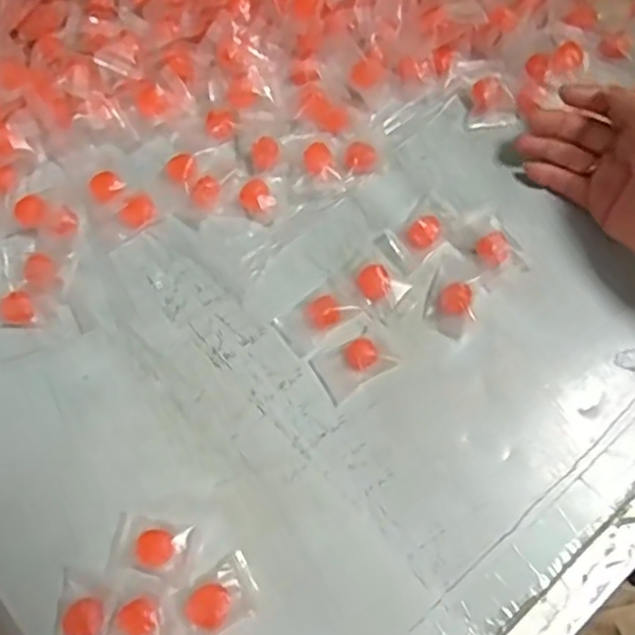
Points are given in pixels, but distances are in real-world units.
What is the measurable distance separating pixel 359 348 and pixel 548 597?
6.87 inches

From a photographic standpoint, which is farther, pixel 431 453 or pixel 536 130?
pixel 536 130

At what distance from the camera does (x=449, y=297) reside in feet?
1.322

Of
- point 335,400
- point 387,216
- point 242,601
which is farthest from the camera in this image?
point 387,216

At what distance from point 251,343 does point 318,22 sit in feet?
0.764

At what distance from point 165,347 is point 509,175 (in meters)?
0.263

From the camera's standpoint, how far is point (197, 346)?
0.411 meters

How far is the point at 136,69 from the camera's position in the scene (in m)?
0.457

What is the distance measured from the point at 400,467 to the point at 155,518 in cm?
14.8

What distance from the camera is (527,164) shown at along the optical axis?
43.6cm

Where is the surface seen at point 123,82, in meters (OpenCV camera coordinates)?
(-0.140, -0.169, 0.456)

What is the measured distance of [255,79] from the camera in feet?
1.474

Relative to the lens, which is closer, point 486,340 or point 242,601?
point 242,601

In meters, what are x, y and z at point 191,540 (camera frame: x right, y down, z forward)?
(-0.073, 0.129, 0.366)

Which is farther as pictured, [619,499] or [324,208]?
[324,208]

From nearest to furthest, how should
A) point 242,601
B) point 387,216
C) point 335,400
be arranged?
point 242,601 → point 335,400 → point 387,216

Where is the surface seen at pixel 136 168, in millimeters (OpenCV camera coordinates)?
(-130, -106, 453)

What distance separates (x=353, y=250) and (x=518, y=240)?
10.9 cm

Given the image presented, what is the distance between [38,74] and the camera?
436mm

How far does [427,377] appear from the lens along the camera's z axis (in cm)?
39.8

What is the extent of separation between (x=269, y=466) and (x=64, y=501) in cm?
12.4

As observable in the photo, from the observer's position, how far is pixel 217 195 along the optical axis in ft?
1.457

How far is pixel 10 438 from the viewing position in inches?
15.41
